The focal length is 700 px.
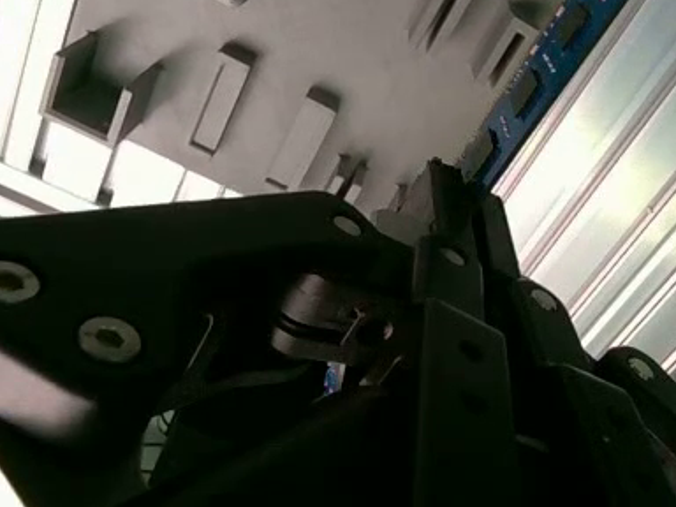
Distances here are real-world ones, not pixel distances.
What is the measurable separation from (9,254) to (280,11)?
0.29 meters

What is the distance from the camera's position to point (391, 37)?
1.125 feet

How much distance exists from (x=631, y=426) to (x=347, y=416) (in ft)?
0.13

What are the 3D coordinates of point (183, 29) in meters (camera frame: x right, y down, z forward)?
(-0.075, -0.111, 0.353)

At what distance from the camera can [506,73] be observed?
325mm

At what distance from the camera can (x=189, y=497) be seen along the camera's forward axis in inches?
2.60

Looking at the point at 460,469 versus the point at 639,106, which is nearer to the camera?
the point at 460,469

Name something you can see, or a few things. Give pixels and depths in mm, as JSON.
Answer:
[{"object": "holder", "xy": [444, 13], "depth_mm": 321}]

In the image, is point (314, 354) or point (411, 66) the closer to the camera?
point (314, 354)

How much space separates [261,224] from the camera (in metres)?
0.10

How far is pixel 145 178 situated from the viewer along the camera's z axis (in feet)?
1.34

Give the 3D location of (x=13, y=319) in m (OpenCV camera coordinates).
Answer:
(-0.032, 0.007, 0.073)

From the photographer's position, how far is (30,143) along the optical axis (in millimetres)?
405

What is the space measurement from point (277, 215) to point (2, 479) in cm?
5.3

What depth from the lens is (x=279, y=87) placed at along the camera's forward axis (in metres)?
0.36

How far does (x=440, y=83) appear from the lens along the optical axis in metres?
0.35

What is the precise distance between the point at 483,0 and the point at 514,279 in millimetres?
239

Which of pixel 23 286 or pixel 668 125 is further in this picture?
pixel 668 125
